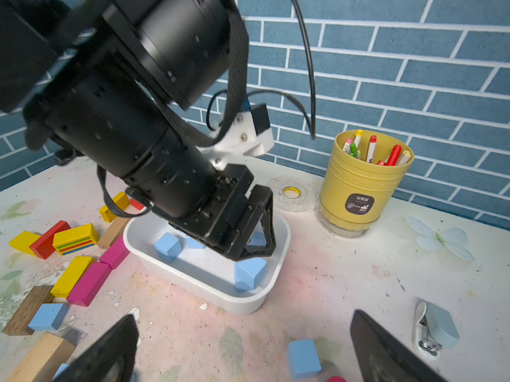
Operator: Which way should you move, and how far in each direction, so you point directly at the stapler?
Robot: Right 236 millimeters, then down 166 millimeters
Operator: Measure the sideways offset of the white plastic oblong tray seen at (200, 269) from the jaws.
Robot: Left 67 millimeters
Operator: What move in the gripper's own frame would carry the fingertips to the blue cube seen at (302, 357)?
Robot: Right 73 millimeters, then down 180 millimeters, then forward 85 millimeters
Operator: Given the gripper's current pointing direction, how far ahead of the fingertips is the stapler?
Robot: Roughly 104 millimeters
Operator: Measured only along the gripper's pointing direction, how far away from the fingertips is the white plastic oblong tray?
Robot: Roughly 212 millimeters
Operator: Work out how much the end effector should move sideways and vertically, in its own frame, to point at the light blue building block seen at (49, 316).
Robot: Left 261 millimeters, then down 178 millimeters
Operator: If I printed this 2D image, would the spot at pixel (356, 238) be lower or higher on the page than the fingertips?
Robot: Higher
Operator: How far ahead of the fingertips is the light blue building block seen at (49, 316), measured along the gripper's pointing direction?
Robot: Roughly 131 millimeters
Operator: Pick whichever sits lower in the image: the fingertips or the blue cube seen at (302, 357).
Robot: The blue cube seen at (302, 357)
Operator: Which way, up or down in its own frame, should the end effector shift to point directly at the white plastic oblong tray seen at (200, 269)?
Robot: Down
